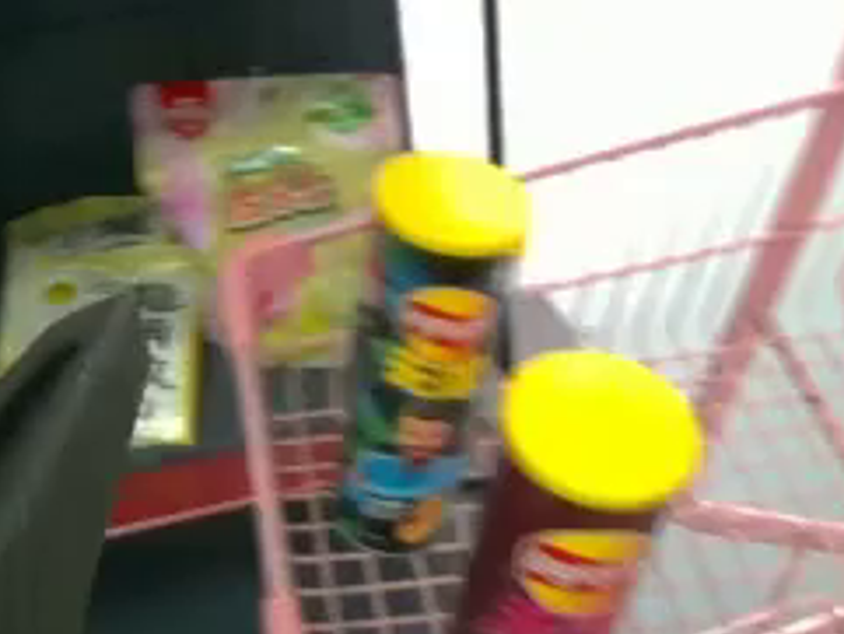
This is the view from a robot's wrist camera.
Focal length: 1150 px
narrower than 0.08 m, the multicoloured can at (446, 197)? (yes/no) -> yes
Estimate the camera's range to the multicoloured can at (446, 197). -> approx. 0.468 m
